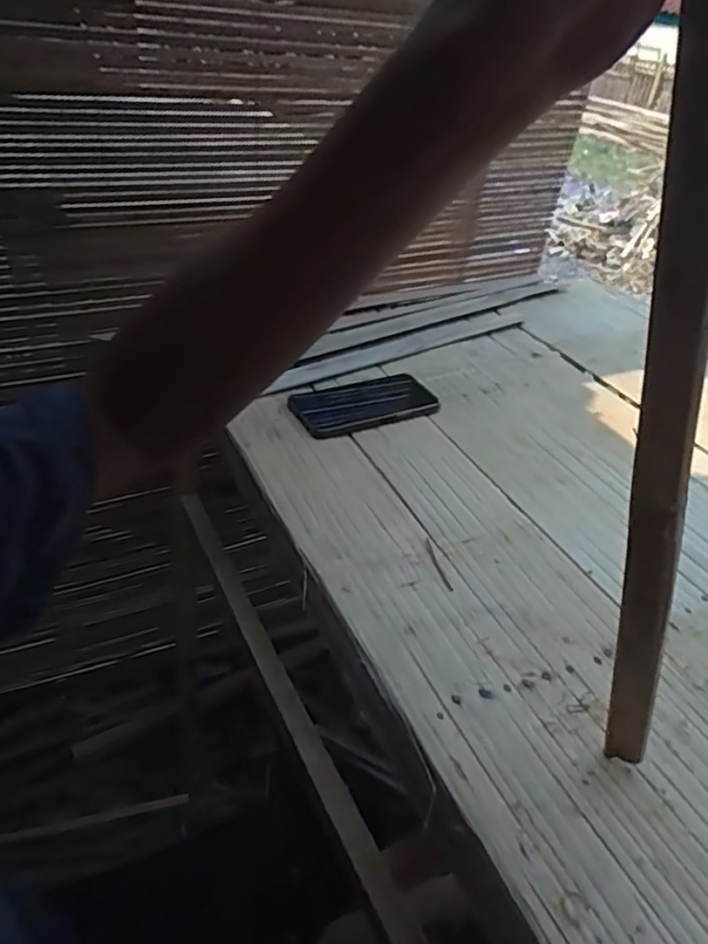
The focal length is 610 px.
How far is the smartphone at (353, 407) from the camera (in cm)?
71.8
